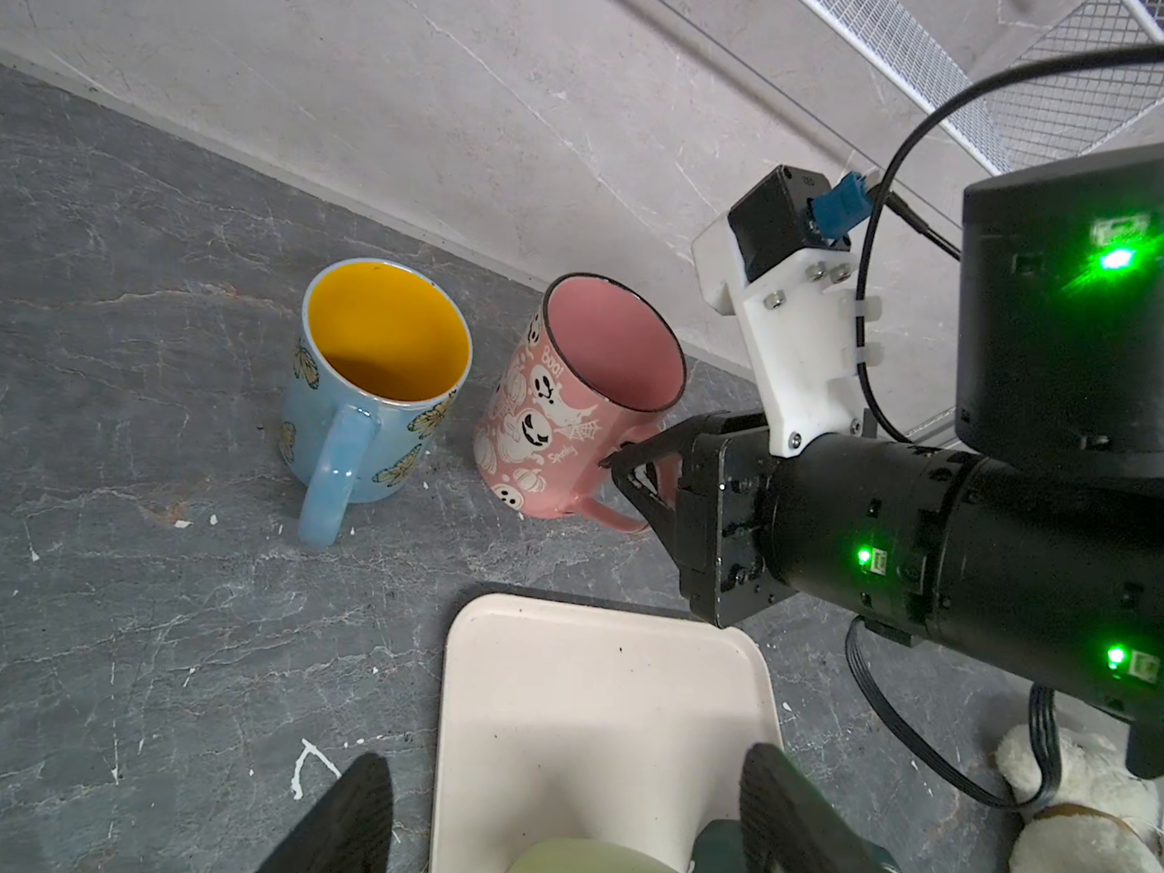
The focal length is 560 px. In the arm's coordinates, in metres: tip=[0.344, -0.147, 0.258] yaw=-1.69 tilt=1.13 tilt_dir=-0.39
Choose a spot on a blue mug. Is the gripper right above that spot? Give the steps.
Blue mug: pixel (368, 404)
Going straight down, the gripper lands at: (322, 843)
Offset right in the picture ≈ -0.036 m (as if seen from straight overhead; perspective puts the point's pixel right of the landing spot)
Offset up in the picture ≈ 0.160 m
Picture right, in the arm's axes = (cos(yaw), sin(yaw)) = (cos(-1.69), sin(-1.69)) = (-0.119, -0.993)
Picture up, in the arm's axes = (-sin(yaw), cos(yaw)) = (0.993, -0.119)
Move = offset right * picture right + offset up * picture up = -0.036 * (-0.119, -0.993) + 0.160 * (0.993, -0.119) = (0.163, 0.017) m
New position = tip + move = (0.344, -0.147) + (0.163, 0.017) = (0.507, -0.130) m
Distance to move = sqrt(0.163^2 + 0.017^2) = 0.164 m
Lined up (within 0.02 m)? 0.164 >= 0.02, so no
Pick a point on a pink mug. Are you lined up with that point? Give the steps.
Pink mug: pixel (580, 385)
Going straight down, the gripper lands at: (322, 843)
Offset right in the picture ≈ 0.049 m
Offset up in the picture ≈ 0.169 m
Picture right, in the arm's axes = (cos(yaw), sin(yaw)) = (cos(-1.69), sin(-1.69)) = (-0.119, -0.993)
Picture up, in the arm's axes = (-sin(yaw), cos(yaw)) = (0.993, -0.119)
Move = offset right * picture right + offset up * picture up = 0.049 * (-0.119, -0.993) + 0.169 * (0.993, -0.119) = (0.162, -0.069) m
New position = tip + move = (0.344, -0.147) + (0.162, -0.069) = (0.506, -0.216) m
Distance to move = sqrt(0.162^2 + (-0.069)^2) = 0.176 m
Lined up (within 0.02 m)? 0.176 >= 0.02, so no
